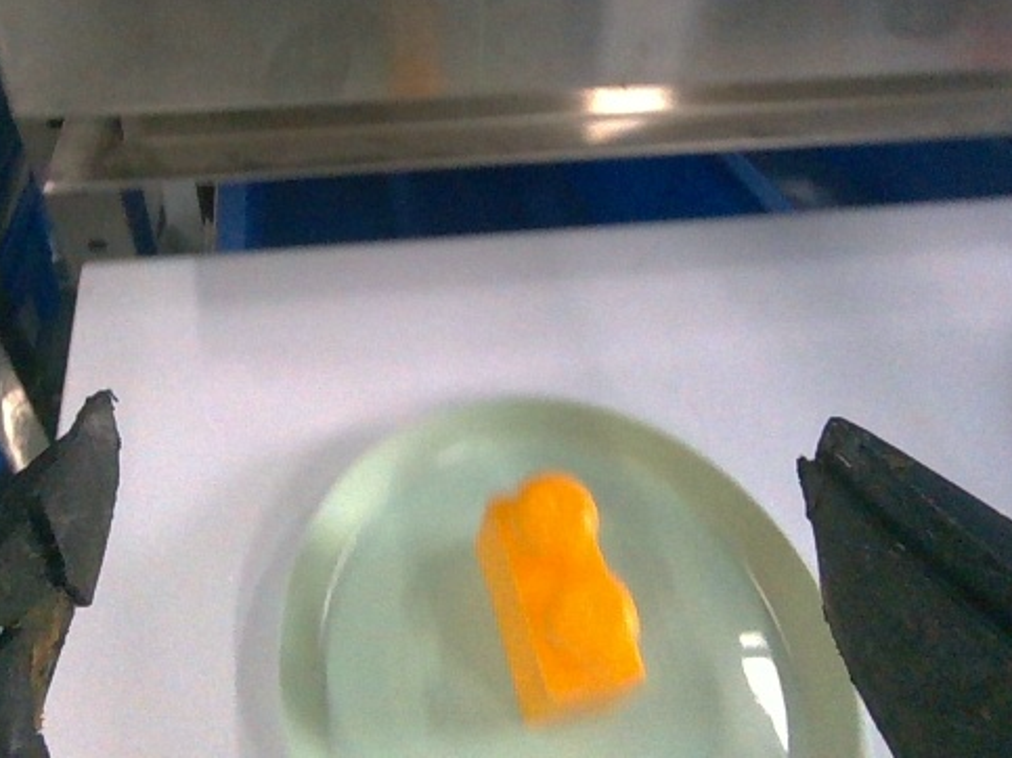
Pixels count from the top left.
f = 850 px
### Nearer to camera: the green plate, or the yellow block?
yellow block

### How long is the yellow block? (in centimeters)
6.5

